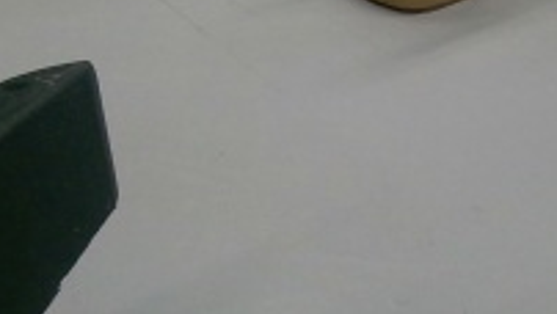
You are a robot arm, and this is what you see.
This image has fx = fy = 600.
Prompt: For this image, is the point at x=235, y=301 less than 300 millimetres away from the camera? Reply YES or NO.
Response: YES.

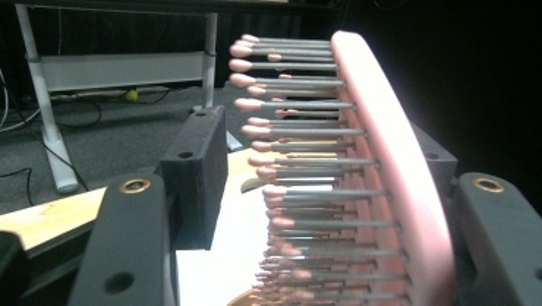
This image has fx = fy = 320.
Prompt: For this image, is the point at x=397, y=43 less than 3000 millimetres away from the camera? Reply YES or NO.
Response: YES.

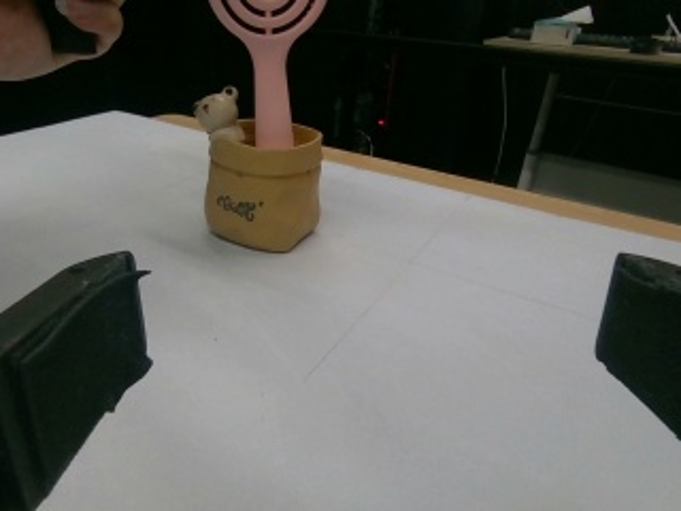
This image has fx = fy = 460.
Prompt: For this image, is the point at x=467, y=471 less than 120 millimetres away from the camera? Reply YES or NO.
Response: NO.

